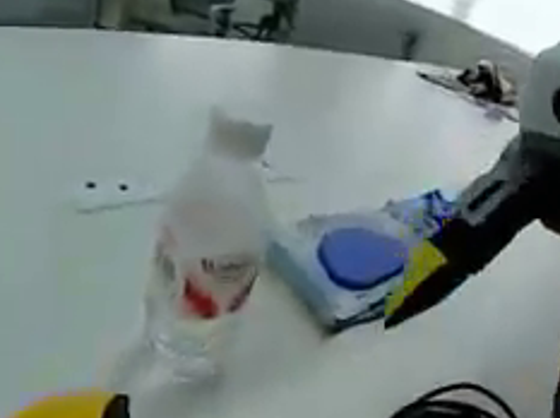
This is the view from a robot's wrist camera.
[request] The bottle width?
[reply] ~2.2 inches
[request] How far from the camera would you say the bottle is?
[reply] ~9.7 inches
